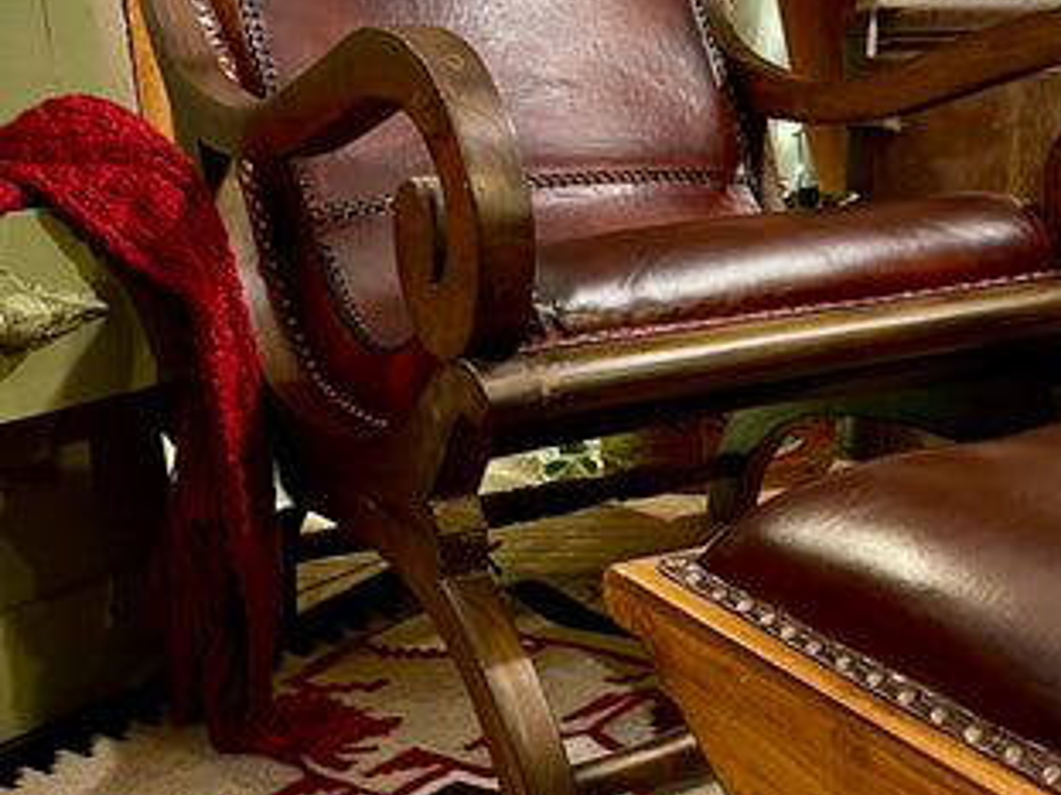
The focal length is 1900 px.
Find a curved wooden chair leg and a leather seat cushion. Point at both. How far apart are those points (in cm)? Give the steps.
Curved wooden chair leg: at (479, 660), depth ≈ 157.3 cm
Leather seat cushion: at (782, 264), depth ≈ 166.0 cm
Offset in the image plane ≈ 42.9 cm
Depth offset = 166.0 - 157.3 = 8.7 cm
Distance = sqrt(offset in the image plane^2 + depth offset^2) = sqrt(42.9^2 + 8.7^2) = 43.8 cm
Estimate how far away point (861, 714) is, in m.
1.110
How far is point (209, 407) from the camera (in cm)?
177.8
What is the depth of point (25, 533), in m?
1.837
